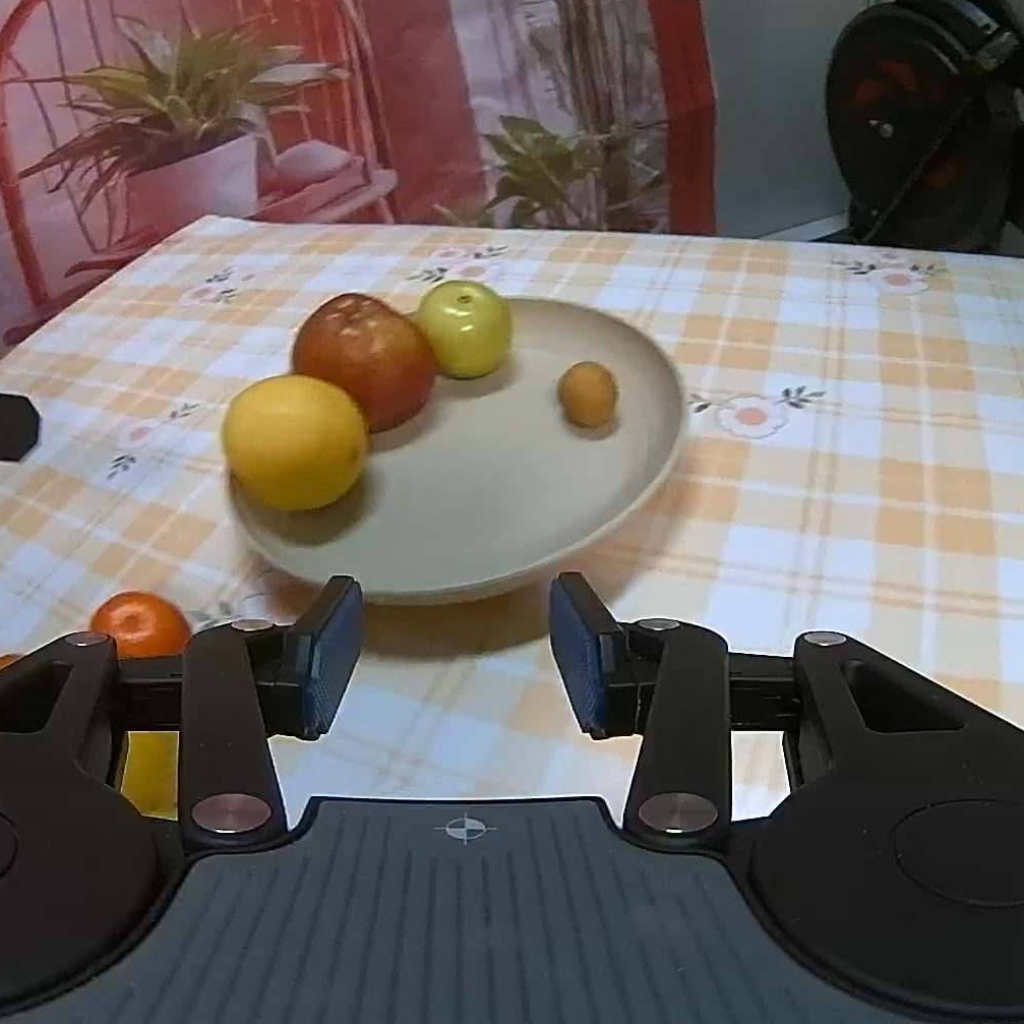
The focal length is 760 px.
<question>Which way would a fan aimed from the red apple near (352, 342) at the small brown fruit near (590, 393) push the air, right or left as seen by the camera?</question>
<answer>right</answer>
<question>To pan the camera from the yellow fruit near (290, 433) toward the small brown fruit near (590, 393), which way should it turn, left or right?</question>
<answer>right</answer>
